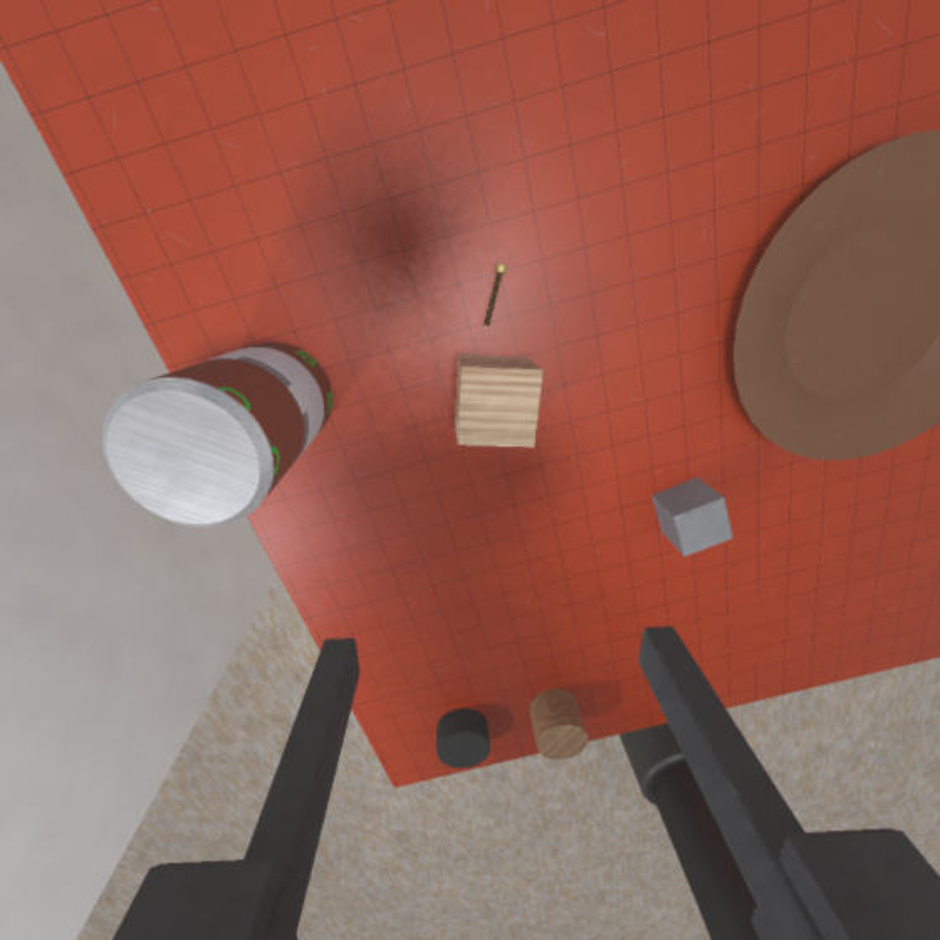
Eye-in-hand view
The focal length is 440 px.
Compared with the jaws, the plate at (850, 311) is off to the right.
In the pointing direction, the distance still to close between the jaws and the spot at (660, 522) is 8.0 in.
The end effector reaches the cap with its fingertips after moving 0.4 in left, 11.2 in down and 7.0 in forward.
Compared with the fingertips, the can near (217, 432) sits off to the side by 4.2 in left.
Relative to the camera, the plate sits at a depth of 11.4 in.
